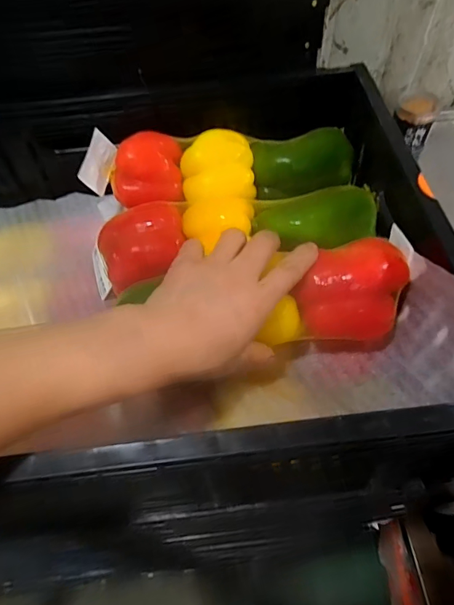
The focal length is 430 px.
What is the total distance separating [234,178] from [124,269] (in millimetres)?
153

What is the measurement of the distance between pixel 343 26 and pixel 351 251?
26.16 inches

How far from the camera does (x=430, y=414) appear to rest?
0.807 ft

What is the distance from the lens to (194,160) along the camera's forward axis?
460 mm

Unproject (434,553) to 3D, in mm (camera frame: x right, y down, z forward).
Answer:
(467, 565, 962)

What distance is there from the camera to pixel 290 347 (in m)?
0.42

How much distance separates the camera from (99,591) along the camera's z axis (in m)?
1.09

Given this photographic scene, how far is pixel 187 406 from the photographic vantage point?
15.33 inches

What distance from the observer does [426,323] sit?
34.9cm

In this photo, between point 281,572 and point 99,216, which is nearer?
point 99,216

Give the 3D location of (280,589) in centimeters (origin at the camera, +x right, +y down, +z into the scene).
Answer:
(13.6, 73.6, 109.7)

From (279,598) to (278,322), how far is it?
1040 mm

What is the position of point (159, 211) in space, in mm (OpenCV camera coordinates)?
(-67, -90, 424)

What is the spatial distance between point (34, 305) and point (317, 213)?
31.5 cm

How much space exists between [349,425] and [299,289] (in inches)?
5.23

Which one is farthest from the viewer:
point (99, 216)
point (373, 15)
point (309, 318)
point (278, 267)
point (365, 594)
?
point (365, 594)

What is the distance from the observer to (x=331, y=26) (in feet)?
2.64

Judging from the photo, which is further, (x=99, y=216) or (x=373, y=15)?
(x=373, y=15)

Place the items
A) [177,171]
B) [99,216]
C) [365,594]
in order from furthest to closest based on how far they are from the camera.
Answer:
[365,594], [99,216], [177,171]

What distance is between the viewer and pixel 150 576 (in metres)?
1.13

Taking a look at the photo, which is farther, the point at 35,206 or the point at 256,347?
the point at 35,206

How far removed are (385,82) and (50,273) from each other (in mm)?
804

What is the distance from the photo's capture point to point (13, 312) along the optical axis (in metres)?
0.46
